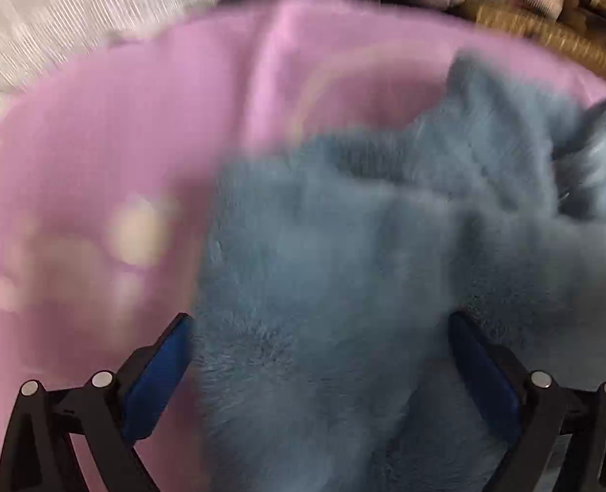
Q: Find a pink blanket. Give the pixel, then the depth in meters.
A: (104, 147), 0.14 meters
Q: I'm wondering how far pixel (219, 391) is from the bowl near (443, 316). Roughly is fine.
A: No bowl visible
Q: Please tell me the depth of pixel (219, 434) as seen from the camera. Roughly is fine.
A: 0.07 meters
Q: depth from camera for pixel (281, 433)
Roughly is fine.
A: 0.07 meters
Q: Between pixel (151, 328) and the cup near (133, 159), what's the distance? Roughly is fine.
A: Can't see any cup
